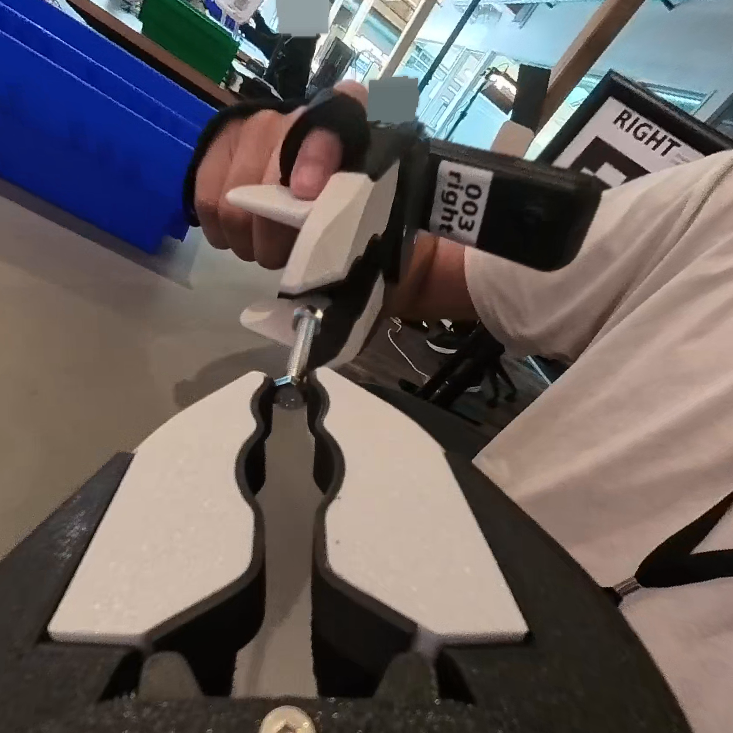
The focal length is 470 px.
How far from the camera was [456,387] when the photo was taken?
2.536 metres

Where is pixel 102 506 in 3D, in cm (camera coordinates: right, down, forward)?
(-4.6, 2.4, 7.4)

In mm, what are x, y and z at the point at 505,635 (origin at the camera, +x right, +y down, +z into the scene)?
(18, 36, 63)

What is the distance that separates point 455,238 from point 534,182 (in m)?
0.047

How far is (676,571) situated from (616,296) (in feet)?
0.722

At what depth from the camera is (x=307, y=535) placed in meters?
0.277

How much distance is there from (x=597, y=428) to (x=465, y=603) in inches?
14.89

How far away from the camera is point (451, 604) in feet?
0.217

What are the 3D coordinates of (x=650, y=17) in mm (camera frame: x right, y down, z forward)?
(2337, -2927, 4781)

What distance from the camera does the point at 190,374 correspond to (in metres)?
0.324

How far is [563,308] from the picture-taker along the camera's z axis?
45.7 centimetres

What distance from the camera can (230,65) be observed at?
153.4 centimetres

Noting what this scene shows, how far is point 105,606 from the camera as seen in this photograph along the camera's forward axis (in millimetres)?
58

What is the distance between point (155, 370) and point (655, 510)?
369 mm

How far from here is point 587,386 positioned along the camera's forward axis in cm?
42.7

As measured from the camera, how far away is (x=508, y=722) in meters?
0.050
